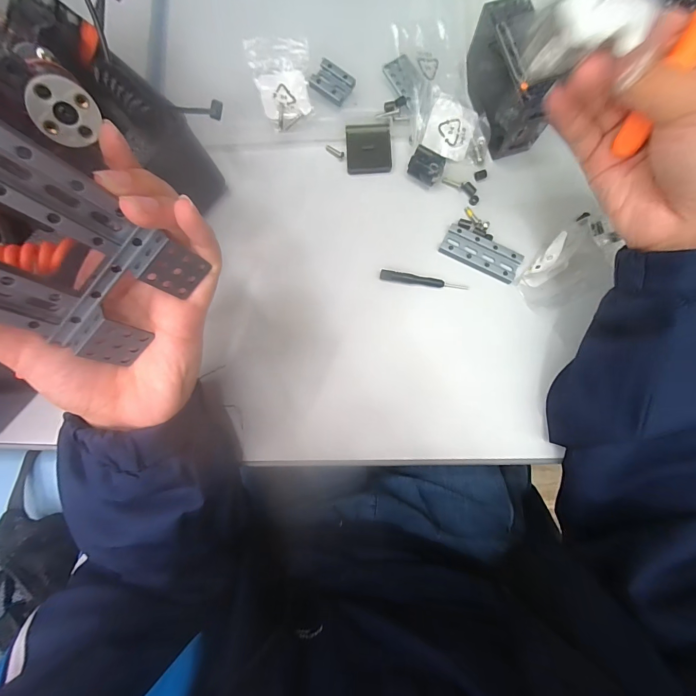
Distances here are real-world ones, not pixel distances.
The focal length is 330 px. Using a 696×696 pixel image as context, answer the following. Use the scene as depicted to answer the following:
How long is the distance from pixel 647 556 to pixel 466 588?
0.132 m

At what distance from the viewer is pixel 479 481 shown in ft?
1.294

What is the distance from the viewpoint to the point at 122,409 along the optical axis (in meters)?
0.176

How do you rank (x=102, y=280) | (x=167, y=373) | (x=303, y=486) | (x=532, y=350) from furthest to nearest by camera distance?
(x=303, y=486) > (x=532, y=350) > (x=167, y=373) > (x=102, y=280)

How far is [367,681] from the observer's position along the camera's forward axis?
197 mm

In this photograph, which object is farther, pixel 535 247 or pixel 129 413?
pixel 535 247

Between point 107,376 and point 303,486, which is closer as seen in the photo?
point 107,376

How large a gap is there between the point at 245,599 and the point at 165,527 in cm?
9.3

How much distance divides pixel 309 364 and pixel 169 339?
118mm

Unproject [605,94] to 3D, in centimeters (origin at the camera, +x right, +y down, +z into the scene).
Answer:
(13.1, -12.9, 17.0)

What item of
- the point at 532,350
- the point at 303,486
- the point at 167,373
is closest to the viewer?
the point at 167,373

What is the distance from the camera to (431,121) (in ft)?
0.899

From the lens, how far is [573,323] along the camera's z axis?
26.7 centimetres

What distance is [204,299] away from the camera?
0.583 ft

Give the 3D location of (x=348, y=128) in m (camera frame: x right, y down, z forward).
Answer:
(0.001, -0.187, 0.285)

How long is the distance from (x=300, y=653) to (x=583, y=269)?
1.116 ft

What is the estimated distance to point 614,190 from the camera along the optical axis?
197mm

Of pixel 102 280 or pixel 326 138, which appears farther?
pixel 326 138

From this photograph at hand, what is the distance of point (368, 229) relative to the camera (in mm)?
285

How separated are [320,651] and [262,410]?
16.1cm

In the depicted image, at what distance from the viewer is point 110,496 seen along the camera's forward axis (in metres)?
0.196

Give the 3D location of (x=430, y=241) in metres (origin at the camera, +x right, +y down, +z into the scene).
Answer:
(0.070, -0.090, 0.282)

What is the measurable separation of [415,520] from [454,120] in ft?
1.299
